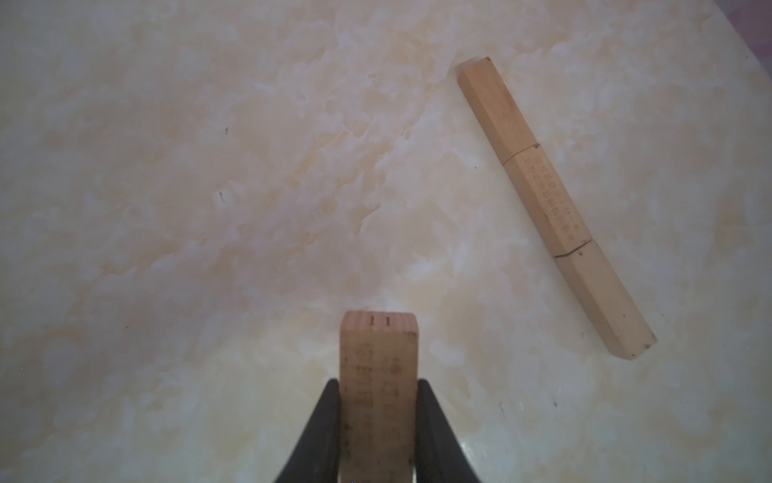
**Question:** The plain wood block at pixel x=481, y=83 is where the plain wooden block at pixel x=379, y=336 needs to go. Does it have to move closer to the camera or farther from the camera?
**Answer:** farther

**Question:** Up or down in the image: which way must the plain wooden block at pixel x=379, y=336 move to reach the plain wood block at pixel x=481, y=83?
**Answer:** up

